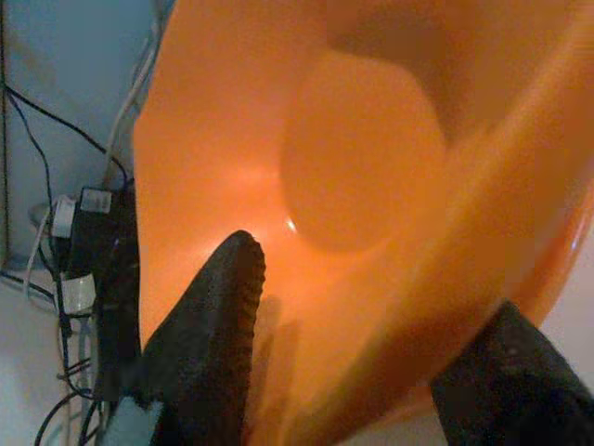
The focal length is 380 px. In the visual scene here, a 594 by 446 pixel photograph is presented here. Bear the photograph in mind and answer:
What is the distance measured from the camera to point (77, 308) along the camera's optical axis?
18.30 inches

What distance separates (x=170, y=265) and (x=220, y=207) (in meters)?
0.038

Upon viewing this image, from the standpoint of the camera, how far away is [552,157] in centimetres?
6.3

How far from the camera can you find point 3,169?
1.574 feet

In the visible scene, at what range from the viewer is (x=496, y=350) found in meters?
0.066

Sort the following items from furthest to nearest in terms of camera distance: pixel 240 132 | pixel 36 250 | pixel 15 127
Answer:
pixel 36 250 > pixel 15 127 > pixel 240 132

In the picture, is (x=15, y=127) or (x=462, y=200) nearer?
(x=462, y=200)

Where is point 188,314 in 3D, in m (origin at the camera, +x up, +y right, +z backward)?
(-0.017, -0.020, -0.069)

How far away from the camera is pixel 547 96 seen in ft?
0.198

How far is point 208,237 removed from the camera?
188 millimetres

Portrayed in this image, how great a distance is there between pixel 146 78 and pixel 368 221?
0.390 meters

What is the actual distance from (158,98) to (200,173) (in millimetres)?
44

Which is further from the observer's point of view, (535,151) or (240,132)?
(240,132)

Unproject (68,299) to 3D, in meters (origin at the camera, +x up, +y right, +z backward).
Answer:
(-0.096, -0.289, -0.467)

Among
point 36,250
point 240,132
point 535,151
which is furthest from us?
point 36,250

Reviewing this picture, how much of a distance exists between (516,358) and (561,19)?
0.232ft

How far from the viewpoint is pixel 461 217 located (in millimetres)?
69

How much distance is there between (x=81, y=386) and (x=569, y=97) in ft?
2.011

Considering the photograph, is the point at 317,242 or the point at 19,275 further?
the point at 19,275

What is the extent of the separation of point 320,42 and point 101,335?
31.8 cm

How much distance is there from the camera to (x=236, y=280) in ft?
0.251

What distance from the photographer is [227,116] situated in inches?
7.38

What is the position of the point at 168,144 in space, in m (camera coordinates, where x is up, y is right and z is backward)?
(0.041, -0.068, -0.195)
